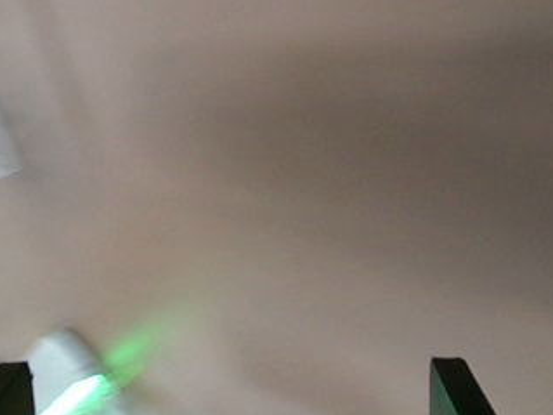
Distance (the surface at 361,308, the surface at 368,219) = 9 cm
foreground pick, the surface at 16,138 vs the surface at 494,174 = the surface at 494,174
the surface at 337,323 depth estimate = 58 cm
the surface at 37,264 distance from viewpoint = 103 cm
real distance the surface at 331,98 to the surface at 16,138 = 54 cm
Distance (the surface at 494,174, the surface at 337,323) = 23 cm
